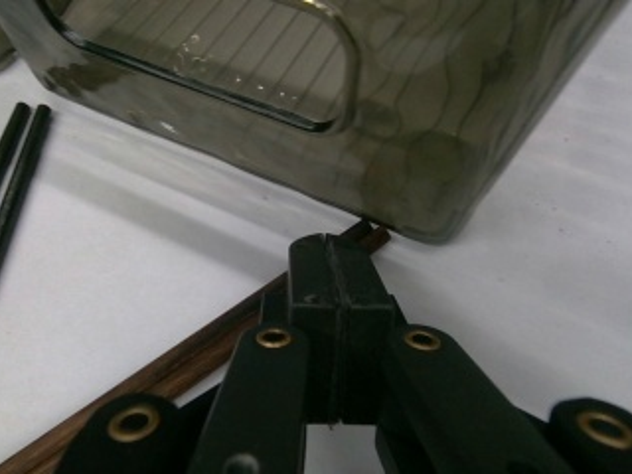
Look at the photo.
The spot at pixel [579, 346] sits 11 cm from the camera.
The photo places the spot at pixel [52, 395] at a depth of 10 cm.
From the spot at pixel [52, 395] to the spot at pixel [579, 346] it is 13 cm.
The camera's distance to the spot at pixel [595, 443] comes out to 5 cm.
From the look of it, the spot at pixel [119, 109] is 13 cm from the camera.
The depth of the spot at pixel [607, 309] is 11 cm.
